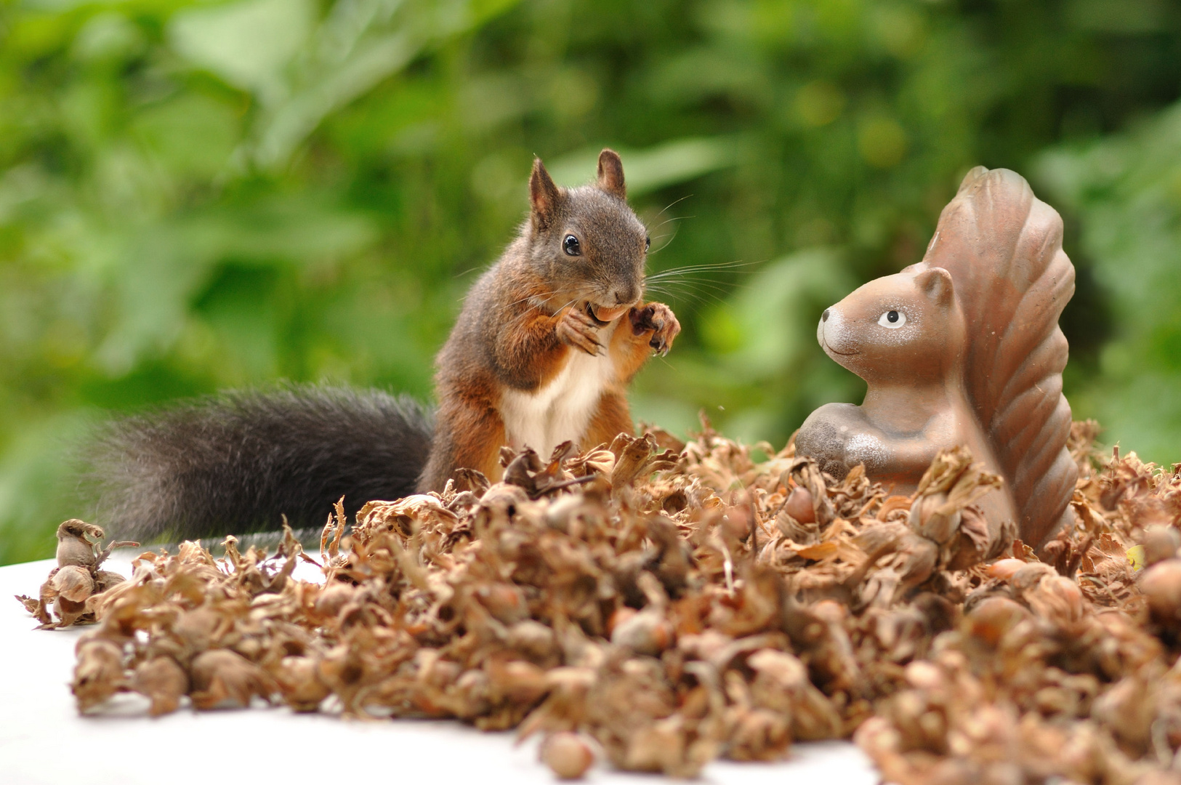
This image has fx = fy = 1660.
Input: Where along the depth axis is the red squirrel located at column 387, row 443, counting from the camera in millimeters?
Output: Approx. 706 mm
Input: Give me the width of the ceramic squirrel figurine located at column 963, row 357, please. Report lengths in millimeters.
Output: Approx. 106 mm
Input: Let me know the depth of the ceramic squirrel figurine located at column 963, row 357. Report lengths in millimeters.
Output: Approx. 536 mm
